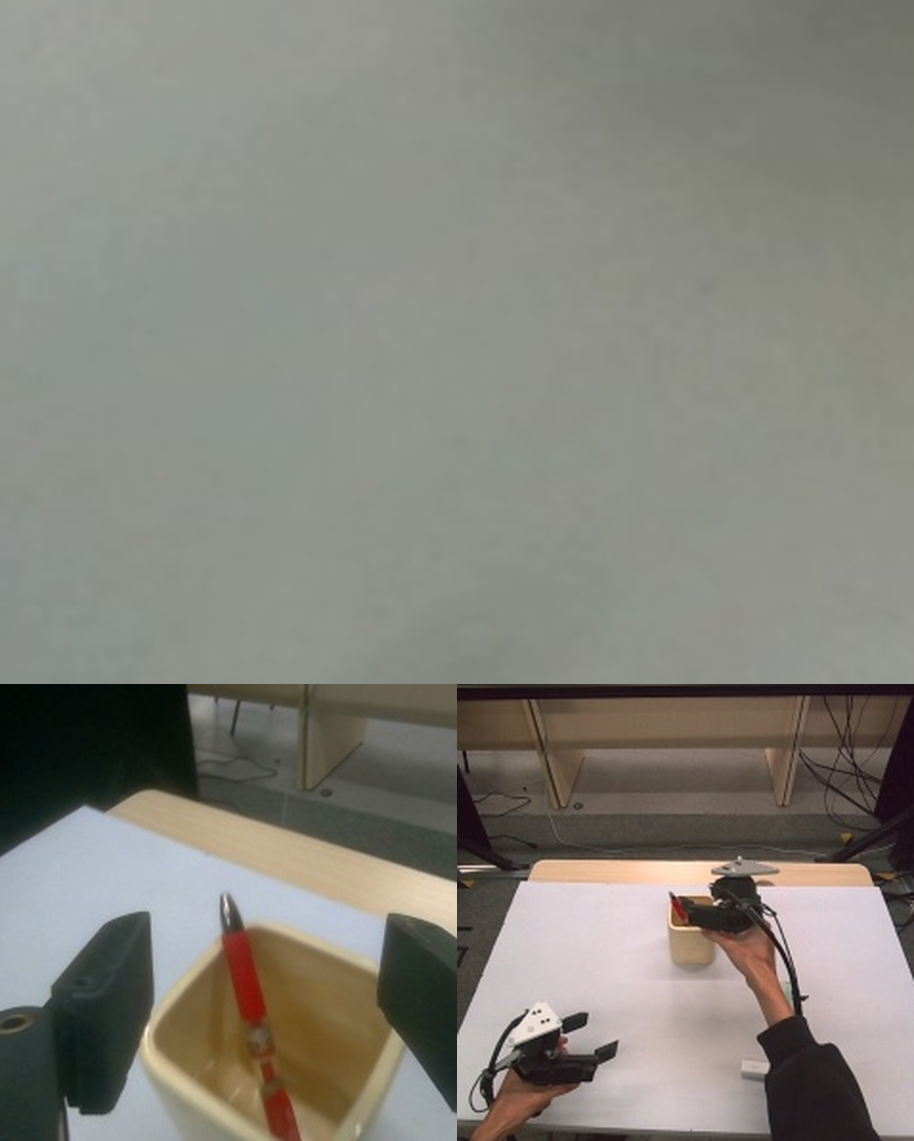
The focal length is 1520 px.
The camera's distance to the surface at (477, 332) comes out to 20cm.
Relative to the camera, the surface at (630, 359) sits at a depth of 20cm.
The camera is separated from the surface at (240, 562) by 17cm.
